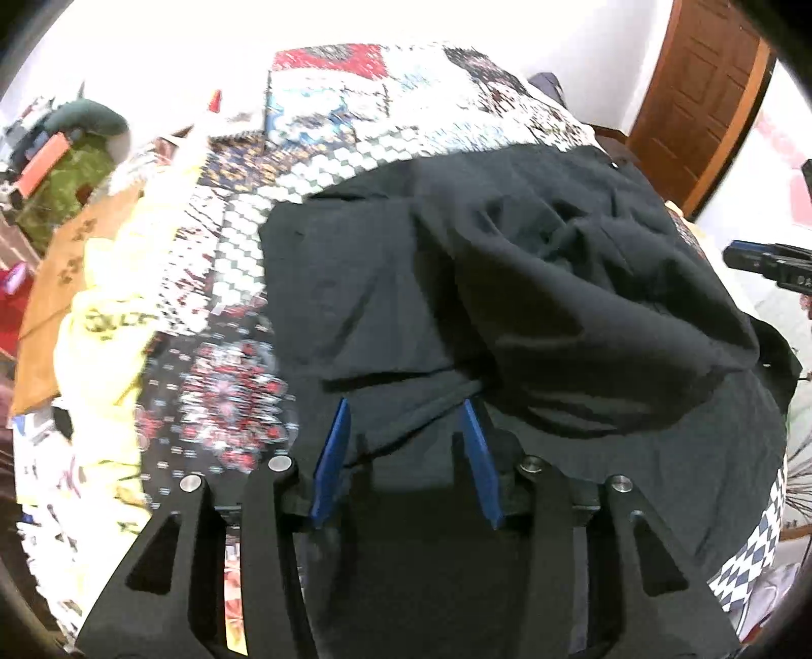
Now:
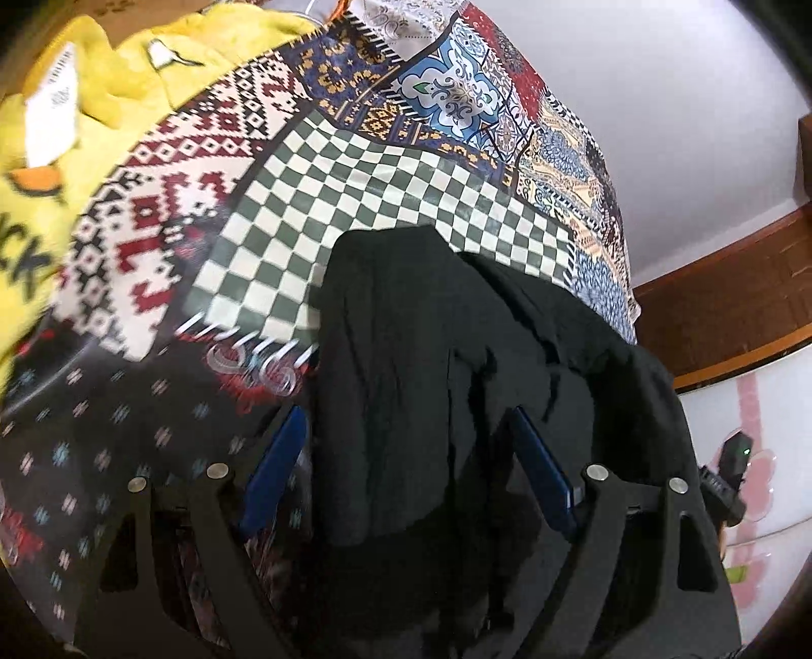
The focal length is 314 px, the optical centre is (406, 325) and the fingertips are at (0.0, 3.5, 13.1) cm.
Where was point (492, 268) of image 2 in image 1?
[333, 190]
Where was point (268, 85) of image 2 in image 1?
[204, 204]
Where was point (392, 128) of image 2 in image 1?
[284, 164]
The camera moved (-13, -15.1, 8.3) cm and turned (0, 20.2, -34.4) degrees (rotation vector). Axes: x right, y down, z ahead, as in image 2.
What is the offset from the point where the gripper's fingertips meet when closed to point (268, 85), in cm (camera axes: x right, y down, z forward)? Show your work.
Match in image 1: (204, 204)
Lens distortion: too large to triangulate
Depth by eye ≈ 16.7 cm
Right of the camera ≈ -10.4 cm
Down from the camera ≈ -18.0 cm
From the fingertips = (right, down, depth) - fingertips = (-10.4, -18.0, 16.7) - (0.0, 3.5, 13.1) = (-10.4, -21.5, 3.6) cm
Is that point where the fingertips would close? no
